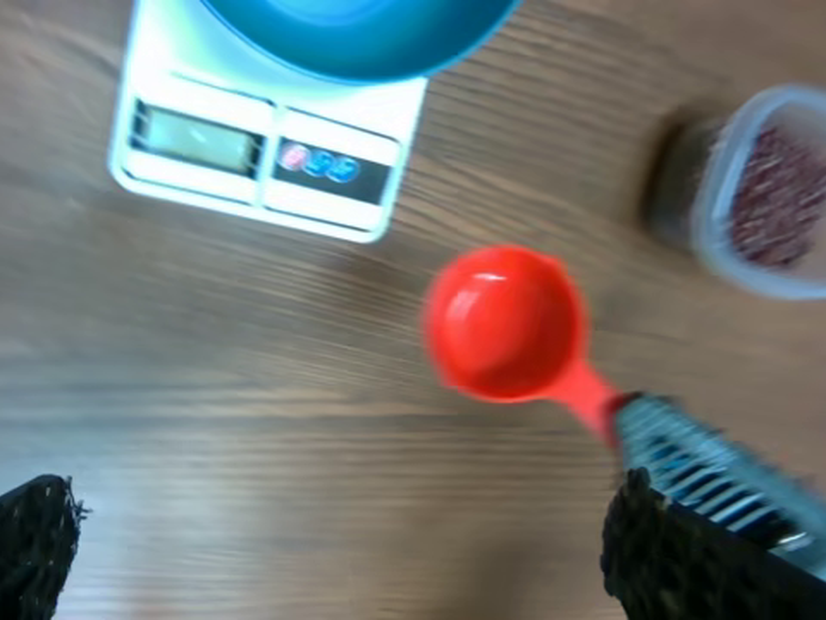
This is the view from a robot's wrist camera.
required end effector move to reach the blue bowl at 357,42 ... right 0.4 centimetres, up 7.0 centimetres and forward 23.4 centimetres
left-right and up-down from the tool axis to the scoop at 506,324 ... right 7.0 centimetres and down 4.2 centimetres
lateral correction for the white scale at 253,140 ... left 5.1 centimetres
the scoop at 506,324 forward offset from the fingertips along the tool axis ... 14.9 centimetres
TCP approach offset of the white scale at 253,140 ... 23.5 centimetres
